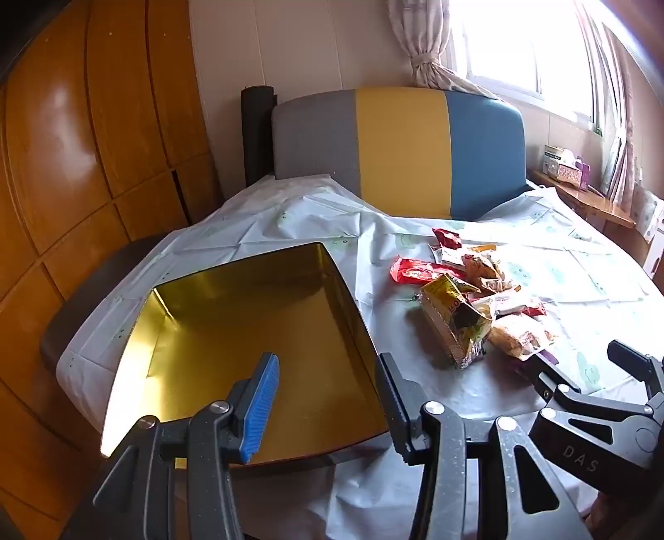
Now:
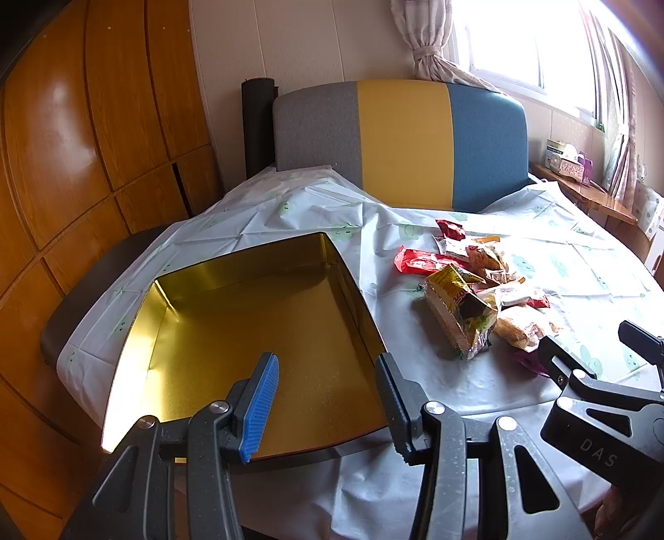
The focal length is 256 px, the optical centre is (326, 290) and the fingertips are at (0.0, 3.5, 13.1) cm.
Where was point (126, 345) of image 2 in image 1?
[125, 352]
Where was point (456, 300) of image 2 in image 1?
[451, 310]
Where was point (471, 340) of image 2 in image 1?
[465, 350]
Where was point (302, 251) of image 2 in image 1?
[299, 261]
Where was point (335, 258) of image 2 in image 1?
[331, 269]
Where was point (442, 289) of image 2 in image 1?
[437, 299]
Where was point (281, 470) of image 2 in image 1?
[276, 477]
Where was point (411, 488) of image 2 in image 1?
[404, 495]
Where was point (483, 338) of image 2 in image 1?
[477, 347]
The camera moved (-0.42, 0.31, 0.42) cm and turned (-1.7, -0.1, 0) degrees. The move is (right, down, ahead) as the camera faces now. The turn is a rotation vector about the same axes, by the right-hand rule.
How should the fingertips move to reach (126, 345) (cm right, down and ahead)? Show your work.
In image 1: (125, 352)
Lens distortion: too large to triangulate
Depth: about 23.1 cm
Right of the camera: about -23.8 cm
Down from the camera: about 6.6 cm
From the fingertips = (right, down, depth) - fingertips = (-23.8, 6.6, 23.1) - (0.0, 3.5, 13.1) = (-23.8, 3.1, 10.0) cm
Would the fingertips close on that exact spot? no
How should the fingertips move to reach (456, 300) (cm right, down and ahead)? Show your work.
In image 1: (451, 310)
Lens distortion: small
Corrected for the turn = (451, 310) rotated by (1.7, 0.1, 0) degrees = (451, 302)
Disparity in x = 451 - 456 = -5 px, too small to triangulate
Depth: about 23.3 cm
Right of the camera: about 13.1 cm
Down from the camera: about 1.0 cm
From the fingertips = (right, down, depth) - fingertips = (13.1, 1.0, 23.3) - (0.0, 3.5, 13.1) = (13.1, -2.5, 10.2) cm
Would the fingertips close on that exact spot? no
